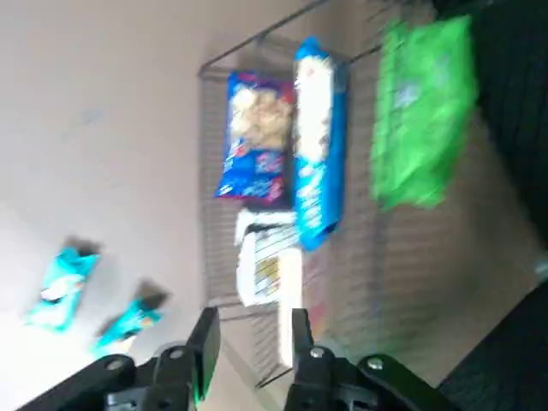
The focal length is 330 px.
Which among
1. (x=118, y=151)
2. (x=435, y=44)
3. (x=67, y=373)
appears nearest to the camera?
(x=435, y=44)

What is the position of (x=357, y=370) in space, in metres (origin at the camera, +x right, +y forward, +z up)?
(0.027, 0.108, -0.053)

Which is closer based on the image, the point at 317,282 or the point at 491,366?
the point at 317,282

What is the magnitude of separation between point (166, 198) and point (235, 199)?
114 mm

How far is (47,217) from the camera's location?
19.58 inches

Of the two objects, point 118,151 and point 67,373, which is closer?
point 118,151

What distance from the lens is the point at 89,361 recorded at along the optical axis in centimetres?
55.8

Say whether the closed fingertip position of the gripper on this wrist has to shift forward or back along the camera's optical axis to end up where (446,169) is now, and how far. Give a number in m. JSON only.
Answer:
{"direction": "forward", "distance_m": 0.052}

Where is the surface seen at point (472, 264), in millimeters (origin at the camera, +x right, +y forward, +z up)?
(458, 765, -133)

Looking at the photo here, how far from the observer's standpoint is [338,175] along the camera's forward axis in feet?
1.331

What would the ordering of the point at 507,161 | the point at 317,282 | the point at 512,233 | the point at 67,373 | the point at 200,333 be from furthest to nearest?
the point at 512,233 > the point at 507,161 > the point at 67,373 > the point at 317,282 > the point at 200,333

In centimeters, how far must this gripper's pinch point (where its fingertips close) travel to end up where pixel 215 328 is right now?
2.4

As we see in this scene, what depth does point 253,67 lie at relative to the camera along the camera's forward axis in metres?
0.539

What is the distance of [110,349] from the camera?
1.758 feet

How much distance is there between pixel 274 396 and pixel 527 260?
2.260ft

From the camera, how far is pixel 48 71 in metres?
0.461

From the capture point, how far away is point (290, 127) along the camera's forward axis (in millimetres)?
537

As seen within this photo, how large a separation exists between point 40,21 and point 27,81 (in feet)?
0.269

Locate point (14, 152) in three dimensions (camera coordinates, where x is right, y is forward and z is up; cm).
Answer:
(-37.1, 46.9, 7.7)

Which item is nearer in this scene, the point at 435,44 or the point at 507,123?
the point at 435,44

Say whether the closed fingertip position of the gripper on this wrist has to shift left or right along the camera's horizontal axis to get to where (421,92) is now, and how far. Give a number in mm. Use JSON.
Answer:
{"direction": "right", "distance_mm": 100}

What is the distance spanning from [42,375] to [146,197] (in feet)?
1.117

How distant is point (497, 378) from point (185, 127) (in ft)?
2.787

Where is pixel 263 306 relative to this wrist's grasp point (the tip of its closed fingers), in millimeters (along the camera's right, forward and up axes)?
(-14, 466, -133)

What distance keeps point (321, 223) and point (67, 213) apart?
389 millimetres

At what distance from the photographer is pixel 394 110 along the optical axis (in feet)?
0.723

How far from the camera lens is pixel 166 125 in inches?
20.43
